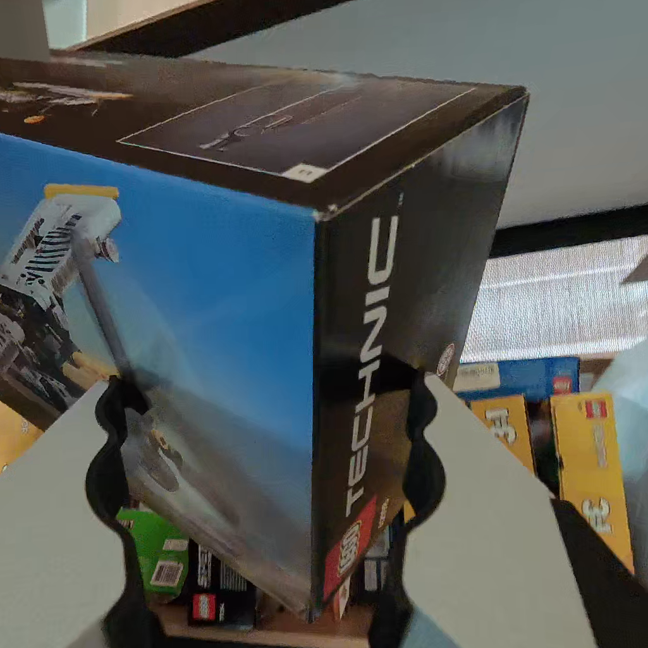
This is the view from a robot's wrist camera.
the depth at the point at (x=260, y=516)?
Answer: 13.0 cm
Out of the point at (x=389, y=592) and the point at (x=293, y=435), which one is the farther away?
Answer: The point at (x=293, y=435)
please estimate depth for the point at (x=593, y=600)
Answer: 7.0 cm
how far away is the point at (x=175, y=492) from the camera in this shot
Answer: 15.3 cm
Which has the larger depth value, the point at (x=498, y=569) or the point at (x=351, y=568)?
Answer: The point at (x=351, y=568)
How far is the point at (x=175, y=492) located from the point at (x=260, y=516)?
Answer: 3.9 cm
